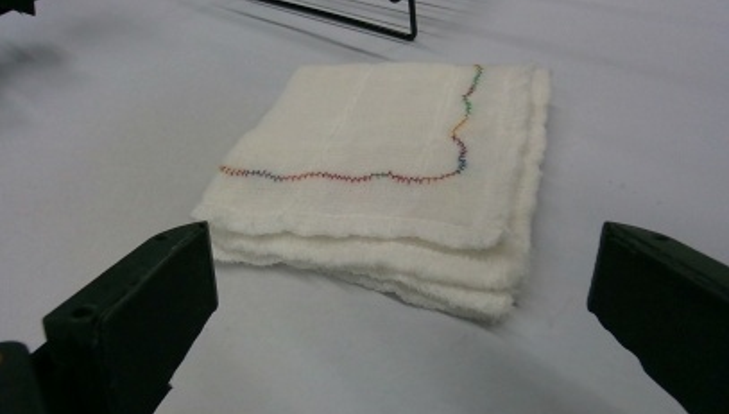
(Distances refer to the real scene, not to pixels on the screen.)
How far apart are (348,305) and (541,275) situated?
0.251 feet

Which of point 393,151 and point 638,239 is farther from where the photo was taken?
point 393,151

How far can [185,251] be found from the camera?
0.080 m

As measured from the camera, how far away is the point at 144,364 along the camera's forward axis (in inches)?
2.62

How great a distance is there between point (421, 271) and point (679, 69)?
0.627 feet

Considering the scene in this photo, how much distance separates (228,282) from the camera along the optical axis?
171 mm

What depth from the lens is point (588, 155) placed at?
0.183 meters

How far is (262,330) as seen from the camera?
0.154 meters

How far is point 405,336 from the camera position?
0.144 metres

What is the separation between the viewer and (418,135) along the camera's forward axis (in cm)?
19.0

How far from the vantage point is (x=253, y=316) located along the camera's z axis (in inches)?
6.26

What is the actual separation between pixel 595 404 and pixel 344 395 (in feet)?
0.264

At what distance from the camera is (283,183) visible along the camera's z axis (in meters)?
0.180

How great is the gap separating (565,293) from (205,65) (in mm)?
287

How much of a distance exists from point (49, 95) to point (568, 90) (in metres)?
0.378

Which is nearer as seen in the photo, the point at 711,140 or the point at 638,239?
the point at 638,239

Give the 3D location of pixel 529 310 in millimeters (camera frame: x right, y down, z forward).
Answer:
(60, 38, 142)

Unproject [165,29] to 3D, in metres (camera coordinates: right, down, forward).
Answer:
(-0.182, -0.162, 0.354)

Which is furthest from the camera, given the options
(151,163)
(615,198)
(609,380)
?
(151,163)

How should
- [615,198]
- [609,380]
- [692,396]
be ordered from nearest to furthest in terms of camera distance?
1. [692,396]
2. [609,380]
3. [615,198]

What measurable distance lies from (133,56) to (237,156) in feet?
0.710

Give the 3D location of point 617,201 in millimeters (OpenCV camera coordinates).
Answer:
(108, -2, 165)
